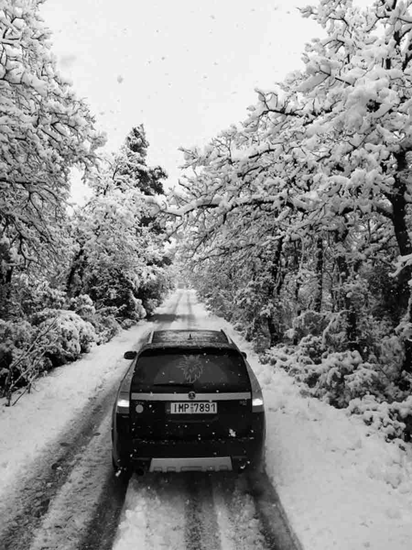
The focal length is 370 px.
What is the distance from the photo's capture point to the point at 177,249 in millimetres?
8023

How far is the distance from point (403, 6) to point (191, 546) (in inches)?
270

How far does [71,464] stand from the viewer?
15.5 feet

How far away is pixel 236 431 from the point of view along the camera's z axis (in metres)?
3.98

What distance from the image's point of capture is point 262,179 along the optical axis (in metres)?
7.25

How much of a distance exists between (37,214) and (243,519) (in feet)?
23.5

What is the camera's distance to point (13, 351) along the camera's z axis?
764 centimetres

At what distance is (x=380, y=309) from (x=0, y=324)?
8.06 metres

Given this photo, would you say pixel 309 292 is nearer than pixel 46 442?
No

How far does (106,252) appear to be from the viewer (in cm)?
1761

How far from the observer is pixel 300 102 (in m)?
6.51

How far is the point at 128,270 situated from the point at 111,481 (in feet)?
53.8

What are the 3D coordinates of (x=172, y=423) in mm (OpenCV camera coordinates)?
(-350, 1561, 3928)

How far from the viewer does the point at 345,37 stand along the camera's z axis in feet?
18.9

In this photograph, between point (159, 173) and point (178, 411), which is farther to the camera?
point (159, 173)

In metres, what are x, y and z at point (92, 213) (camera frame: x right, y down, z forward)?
(-5.15, -2.80, 16.92)

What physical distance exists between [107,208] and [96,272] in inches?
136

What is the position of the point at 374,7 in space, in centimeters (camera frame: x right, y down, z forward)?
(286, -454, 633)

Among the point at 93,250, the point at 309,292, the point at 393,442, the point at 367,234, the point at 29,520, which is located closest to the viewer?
the point at 29,520

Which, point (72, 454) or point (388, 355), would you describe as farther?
point (388, 355)

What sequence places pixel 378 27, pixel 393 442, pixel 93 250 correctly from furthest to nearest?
pixel 93 250
pixel 378 27
pixel 393 442

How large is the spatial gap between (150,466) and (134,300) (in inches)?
759

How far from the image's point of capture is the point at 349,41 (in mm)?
5465
